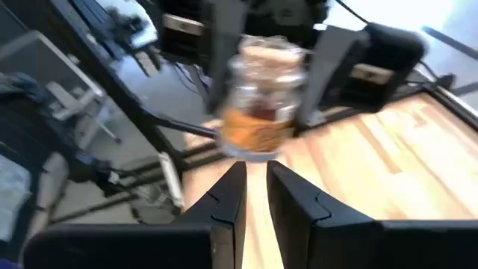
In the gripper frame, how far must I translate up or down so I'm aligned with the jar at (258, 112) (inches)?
0.9 inches up

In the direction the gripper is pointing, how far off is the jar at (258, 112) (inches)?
0.8 inches

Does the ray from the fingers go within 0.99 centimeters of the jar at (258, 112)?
no

